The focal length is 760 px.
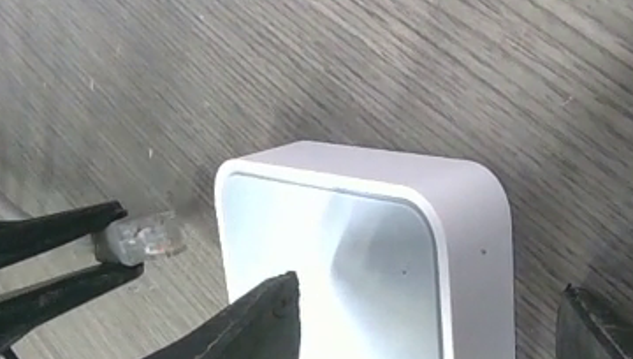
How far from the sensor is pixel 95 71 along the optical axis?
257mm

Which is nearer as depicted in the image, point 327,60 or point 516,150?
point 516,150

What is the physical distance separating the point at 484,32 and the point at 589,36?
0.074ft

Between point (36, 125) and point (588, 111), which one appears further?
point (36, 125)

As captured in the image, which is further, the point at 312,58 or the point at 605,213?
the point at 312,58

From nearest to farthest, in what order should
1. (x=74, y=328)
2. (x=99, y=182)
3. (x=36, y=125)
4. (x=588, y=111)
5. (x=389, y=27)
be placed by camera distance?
1. (x=588, y=111)
2. (x=389, y=27)
3. (x=99, y=182)
4. (x=36, y=125)
5. (x=74, y=328)

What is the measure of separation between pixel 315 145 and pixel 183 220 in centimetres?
7.3

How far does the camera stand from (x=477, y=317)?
144mm

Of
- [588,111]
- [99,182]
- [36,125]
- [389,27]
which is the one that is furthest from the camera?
[36,125]

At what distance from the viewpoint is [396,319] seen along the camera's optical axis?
0.486 ft

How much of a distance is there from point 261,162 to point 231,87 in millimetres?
44

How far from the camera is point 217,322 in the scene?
0.391ft

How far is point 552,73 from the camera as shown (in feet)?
0.448

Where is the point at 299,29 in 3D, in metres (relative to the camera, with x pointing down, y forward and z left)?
(-0.035, 0.184, 0.003)

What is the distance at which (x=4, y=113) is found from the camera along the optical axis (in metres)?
0.316

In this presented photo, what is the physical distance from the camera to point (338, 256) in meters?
0.155

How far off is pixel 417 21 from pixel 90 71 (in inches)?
5.42

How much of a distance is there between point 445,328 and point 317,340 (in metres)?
0.037

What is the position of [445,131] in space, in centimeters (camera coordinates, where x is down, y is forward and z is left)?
(-1.0, 15.9, -2.8)

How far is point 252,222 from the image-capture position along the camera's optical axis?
173 mm

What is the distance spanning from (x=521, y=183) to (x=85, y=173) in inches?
7.05

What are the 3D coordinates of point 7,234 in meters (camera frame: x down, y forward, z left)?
(0.015, 0.210, 0.078)

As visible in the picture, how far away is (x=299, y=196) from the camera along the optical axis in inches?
6.30
